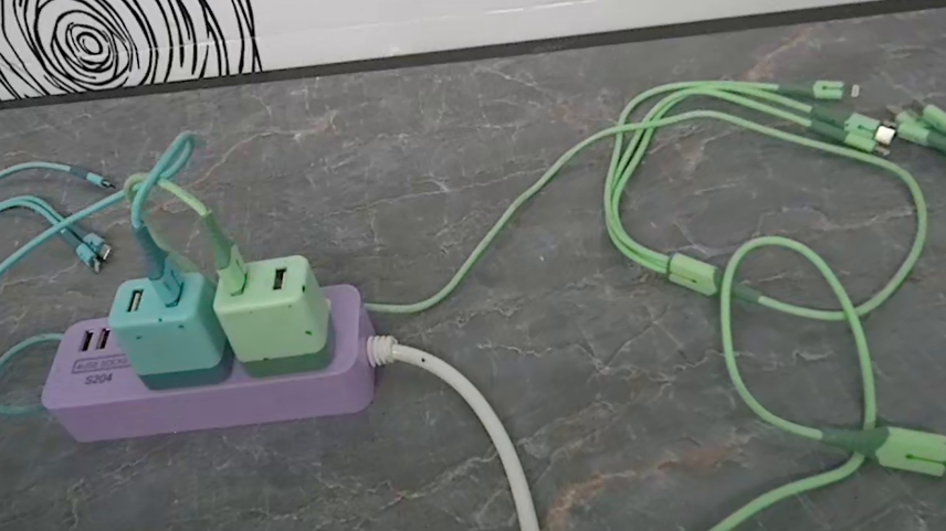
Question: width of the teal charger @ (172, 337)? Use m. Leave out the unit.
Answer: 0.043

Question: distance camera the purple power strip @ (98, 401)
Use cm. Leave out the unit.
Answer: 34.9

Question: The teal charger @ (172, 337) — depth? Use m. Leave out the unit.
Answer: 0.315

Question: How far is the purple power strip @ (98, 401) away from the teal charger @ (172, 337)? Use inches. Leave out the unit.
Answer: 2.6

